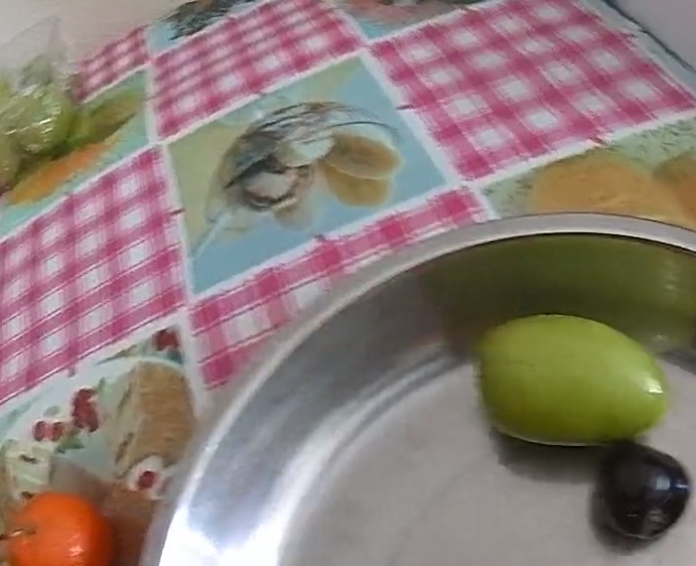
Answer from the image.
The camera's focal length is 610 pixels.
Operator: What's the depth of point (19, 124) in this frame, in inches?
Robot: 13.0 in.
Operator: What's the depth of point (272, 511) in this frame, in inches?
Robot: 6.8 in.
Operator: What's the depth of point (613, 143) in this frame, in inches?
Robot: 9.1 in.
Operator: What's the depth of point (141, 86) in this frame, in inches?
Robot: 14.9 in.
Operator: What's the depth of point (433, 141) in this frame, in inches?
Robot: 10.2 in.
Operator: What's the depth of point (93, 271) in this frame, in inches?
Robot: 11.0 in.
